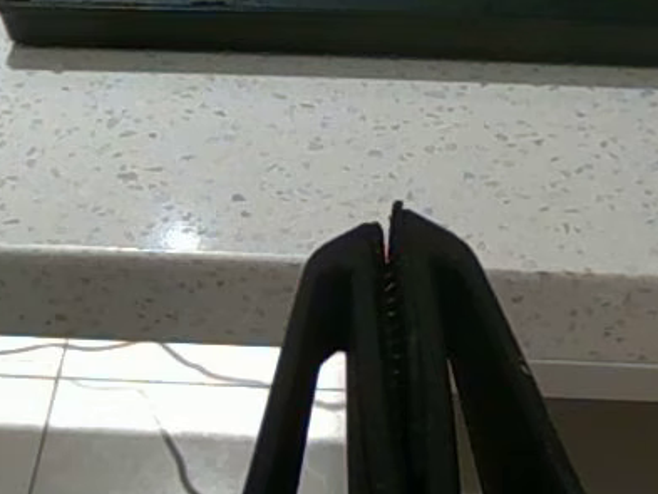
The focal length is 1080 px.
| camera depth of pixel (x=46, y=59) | 36.2 cm. |
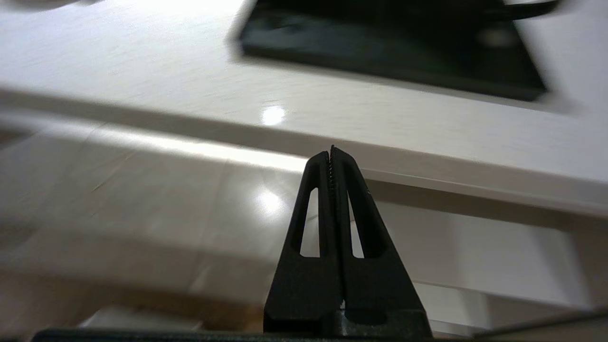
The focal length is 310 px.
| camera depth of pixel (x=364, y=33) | 35.6 cm. |
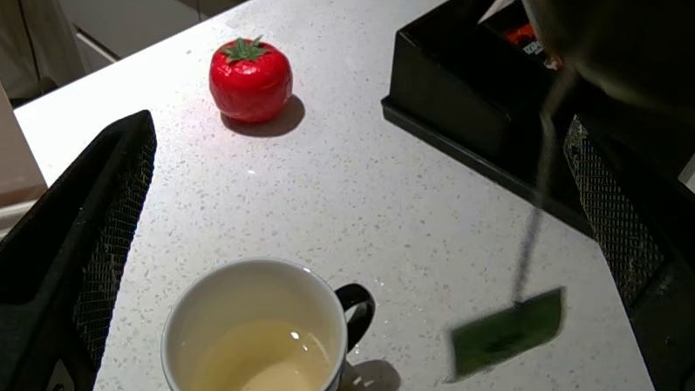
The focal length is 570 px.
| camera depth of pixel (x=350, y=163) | 50.0 cm. |
